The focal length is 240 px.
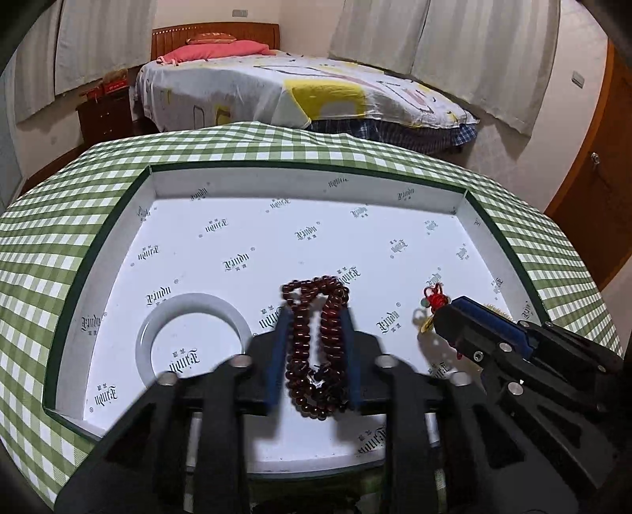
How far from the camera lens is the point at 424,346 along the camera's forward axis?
0.136 meters

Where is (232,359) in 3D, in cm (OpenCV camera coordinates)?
(-3.0, 3.7, 7.8)

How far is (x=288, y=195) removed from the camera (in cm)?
21.3

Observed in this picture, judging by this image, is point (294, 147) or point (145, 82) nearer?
point (294, 147)

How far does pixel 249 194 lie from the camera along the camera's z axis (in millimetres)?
207

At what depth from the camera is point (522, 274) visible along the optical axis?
0.155 m

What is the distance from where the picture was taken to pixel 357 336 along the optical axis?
0.307 ft

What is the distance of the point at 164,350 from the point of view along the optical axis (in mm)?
109

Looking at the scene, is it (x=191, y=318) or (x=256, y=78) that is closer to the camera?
(x=191, y=318)

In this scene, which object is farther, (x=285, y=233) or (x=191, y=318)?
(x=285, y=233)

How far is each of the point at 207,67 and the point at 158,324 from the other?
729 millimetres

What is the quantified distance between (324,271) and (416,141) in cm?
83.6

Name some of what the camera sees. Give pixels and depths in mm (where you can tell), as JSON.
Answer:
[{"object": "shallow white-lined tray", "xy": [304, 186], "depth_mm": 210}, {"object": "dark red bead string", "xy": [316, 348]}, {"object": "small gold charm", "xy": [427, 324], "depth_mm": 135}, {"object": "pale bangle", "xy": [194, 340]}]

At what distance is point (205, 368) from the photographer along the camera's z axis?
0.109 meters

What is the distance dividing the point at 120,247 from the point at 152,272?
0.037 m

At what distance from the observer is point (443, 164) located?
41.9 centimetres

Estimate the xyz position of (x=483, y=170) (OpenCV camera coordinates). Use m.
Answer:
(1.112, -0.562, 1.268)
